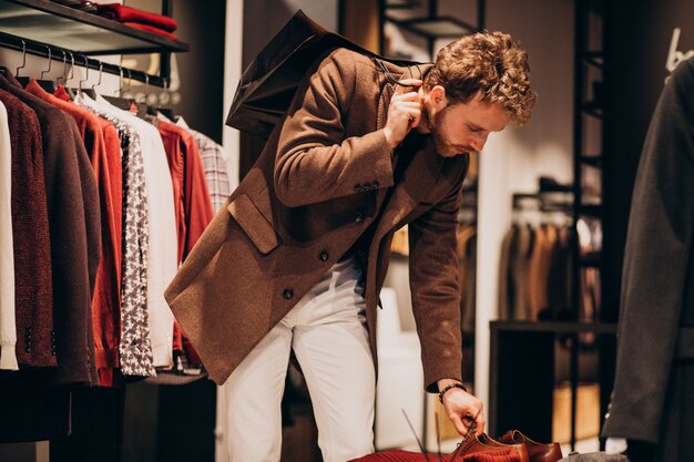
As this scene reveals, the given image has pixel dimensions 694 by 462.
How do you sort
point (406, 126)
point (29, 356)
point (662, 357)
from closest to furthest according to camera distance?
point (662, 357) → point (406, 126) → point (29, 356)

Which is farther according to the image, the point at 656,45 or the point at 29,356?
the point at 656,45

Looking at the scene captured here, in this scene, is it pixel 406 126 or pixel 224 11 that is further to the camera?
pixel 224 11

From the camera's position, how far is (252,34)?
457cm

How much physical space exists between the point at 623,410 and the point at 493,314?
13.6 ft

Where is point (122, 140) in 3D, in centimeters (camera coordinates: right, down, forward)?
(-75, -30, 316)

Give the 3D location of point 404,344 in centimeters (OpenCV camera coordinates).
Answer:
(30, 60, 502)

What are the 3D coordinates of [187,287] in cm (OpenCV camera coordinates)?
(-38, 13, 225)

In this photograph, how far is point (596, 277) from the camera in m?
5.29

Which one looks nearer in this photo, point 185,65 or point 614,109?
point 185,65

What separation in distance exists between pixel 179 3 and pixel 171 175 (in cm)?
126

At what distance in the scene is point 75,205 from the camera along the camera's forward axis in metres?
2.78

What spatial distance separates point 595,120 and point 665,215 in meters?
4.03

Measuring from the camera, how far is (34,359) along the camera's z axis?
102 inches

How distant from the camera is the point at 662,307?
4.69 ft

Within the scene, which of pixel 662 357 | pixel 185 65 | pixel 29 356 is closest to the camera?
pixel 662 357

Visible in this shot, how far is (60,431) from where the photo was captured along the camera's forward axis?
277cm

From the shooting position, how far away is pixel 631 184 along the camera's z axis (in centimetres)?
514

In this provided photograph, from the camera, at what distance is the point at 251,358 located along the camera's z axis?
7.32 ft

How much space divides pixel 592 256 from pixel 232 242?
348 centimetres

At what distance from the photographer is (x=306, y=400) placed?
4.43 metres

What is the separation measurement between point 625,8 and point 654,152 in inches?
160

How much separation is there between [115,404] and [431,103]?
1.77 meters
